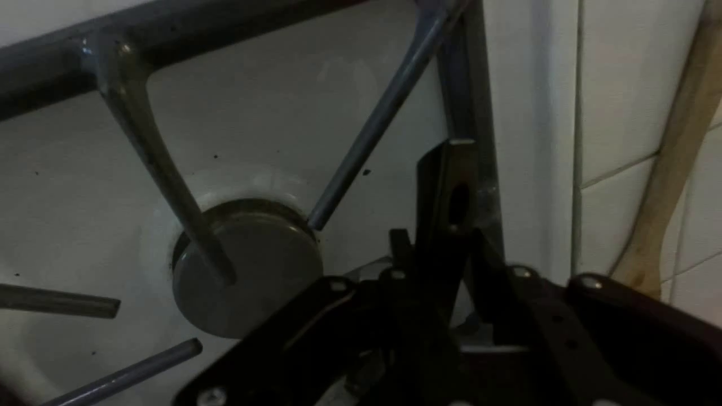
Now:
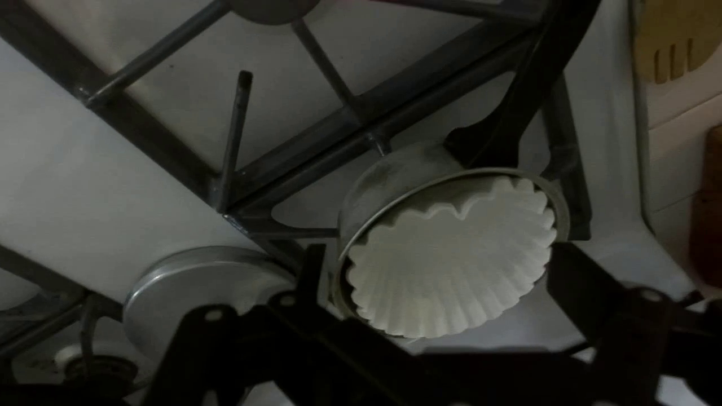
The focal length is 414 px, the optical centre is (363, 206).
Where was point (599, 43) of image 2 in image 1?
hidden
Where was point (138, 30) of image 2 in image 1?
[67, 329]
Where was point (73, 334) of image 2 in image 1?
out of view
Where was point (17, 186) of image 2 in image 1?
out of view
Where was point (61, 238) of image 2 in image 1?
out of view
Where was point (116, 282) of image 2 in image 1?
out of view
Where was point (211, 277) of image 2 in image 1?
out of view
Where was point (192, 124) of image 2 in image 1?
out of view
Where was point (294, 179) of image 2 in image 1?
out of view
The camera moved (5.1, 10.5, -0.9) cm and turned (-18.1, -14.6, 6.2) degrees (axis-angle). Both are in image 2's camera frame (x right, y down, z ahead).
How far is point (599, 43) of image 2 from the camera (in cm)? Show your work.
Match in image 1: hidden, so can't triangulate
Estimated depth ≈ 28.2 cm
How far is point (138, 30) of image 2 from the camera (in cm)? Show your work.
Match in image 1: (67, 329)
Lens distortion: small
Corrected for the turn = (67, 329) rotated by (18.1, 14.6, -6.2) degrees = (219, 209)
Shift in y = 209 − 30 = 179 px
Pixels from centre = 209 − 206 = 3 px
Depth = (focal length × move down − pixels from centre × move ahead) / shift = (414 × 10.5 − 3 × (-0.9)) / 179 = (4347 − (-2.7)) / 179 = 4349.7 / 179 = 24.3 cm
